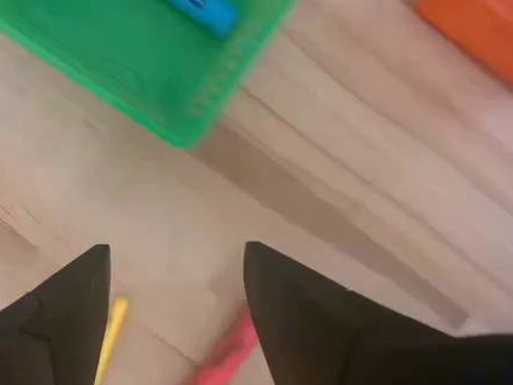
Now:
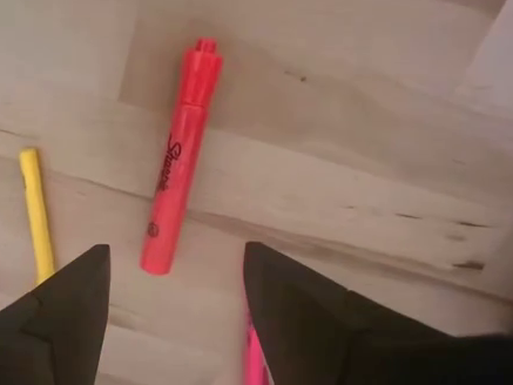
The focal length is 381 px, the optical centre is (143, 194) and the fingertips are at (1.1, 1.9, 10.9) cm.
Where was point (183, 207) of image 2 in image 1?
[226, 384]
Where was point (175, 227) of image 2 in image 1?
out of view
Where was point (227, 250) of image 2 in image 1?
out of view
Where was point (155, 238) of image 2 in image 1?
out of view
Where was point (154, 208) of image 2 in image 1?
[199, 373]
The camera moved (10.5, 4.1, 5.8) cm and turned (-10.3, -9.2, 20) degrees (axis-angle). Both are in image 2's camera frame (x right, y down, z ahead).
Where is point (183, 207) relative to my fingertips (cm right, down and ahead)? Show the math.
Match in image 1: (226, 384)
Lens distortion: small
With the camera's turn undone = (226, 384) rotated by (10.3, 9.2, -20) degrees = (334, 265)
Parallax in x = 334 - 183 = 151 px
Pixels from centre = 334 - 143 = 191 px
Depth = (focal length * move right - pixels from centre * move ahead) / parallax = (381 * 10.5 - 191 * 5.8) / 151 = (4000.5 - 1107.8) / 151 = 2892.7 / 151 = 19.2 cm
Right of the camera = (x - centre x) * depth / focal length = (183 - 143) * 19.2 / 381 = 2.0 cm
Down from the camera = (y - centre y) * depth / focal length = (207 - 194) * 19.2 / 381 = 0.7 cm
From the fingertips = (right, down, depth) - fingertips = (2.0, 0.7, 19.2) - (1.1, 1.9, 10.9) = (0.9, -1.2, 8.3) cm
Between the fingers? no
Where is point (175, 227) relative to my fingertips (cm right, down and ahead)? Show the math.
Match in image 1: out of view, so can't triangulate
Depth ~ 19.9 cm
Right of the camera = (x - centre x) * depth / focal length = (175 - 143) * 19.9 / 381 = 1.7 cm
Down from the camera = (y - centre y) * depth / focal length = (227 - 194) * 19.9 / 381 = 1.7 cm
From the fingertips = (right, down, depth) - fingertips = (1.7, 1.7, 19.9) - (1.1, 1.9, 10.9) = (0.6, -0.2, 9.0) cm
Between the fingers? no
